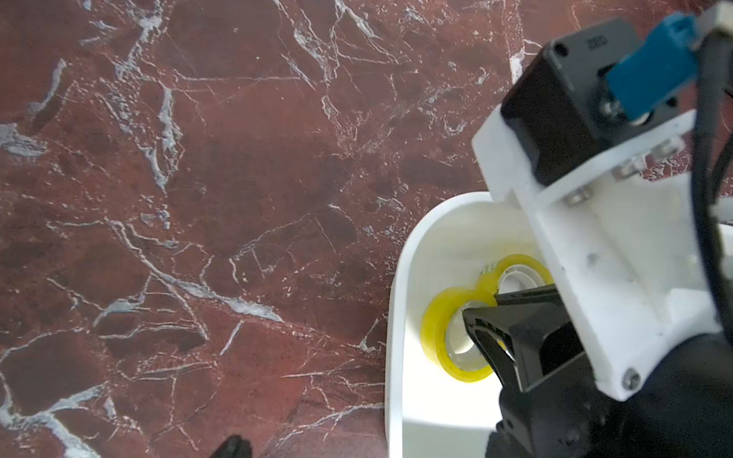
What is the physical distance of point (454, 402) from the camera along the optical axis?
210 mm

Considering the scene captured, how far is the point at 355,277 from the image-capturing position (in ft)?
0.730

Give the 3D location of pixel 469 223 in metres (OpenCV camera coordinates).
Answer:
(0.058, -0.002, 0.194)

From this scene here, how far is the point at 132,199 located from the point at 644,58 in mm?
245

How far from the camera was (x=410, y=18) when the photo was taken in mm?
282

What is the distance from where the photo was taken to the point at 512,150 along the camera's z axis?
10.9 cm

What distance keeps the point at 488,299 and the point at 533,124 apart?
0.125m

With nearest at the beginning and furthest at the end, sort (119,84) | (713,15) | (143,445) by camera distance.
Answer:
1. (713,15)
2. (143,445)
3. (119,84)

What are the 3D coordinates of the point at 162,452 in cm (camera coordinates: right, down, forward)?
(-11.1, 11.4, 18.0)

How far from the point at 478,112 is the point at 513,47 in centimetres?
7.0

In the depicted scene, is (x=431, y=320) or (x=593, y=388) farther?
(x=431, y=320)

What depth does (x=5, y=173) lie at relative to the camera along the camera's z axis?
0.204 metres

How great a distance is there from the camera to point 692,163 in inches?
3.18

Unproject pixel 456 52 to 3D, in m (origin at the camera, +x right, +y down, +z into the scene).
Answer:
(0.071, -0.130, 0.282)

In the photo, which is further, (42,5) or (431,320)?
(42,5)

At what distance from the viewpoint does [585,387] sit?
10.0cm

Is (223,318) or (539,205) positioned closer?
(539,205)

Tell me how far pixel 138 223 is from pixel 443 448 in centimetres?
22.5

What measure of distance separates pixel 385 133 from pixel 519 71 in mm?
129

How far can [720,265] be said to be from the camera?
87mm

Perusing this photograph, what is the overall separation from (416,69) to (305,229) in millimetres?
146

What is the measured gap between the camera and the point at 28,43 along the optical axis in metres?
0.226

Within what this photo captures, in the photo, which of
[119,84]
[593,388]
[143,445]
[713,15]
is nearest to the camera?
[713,15]
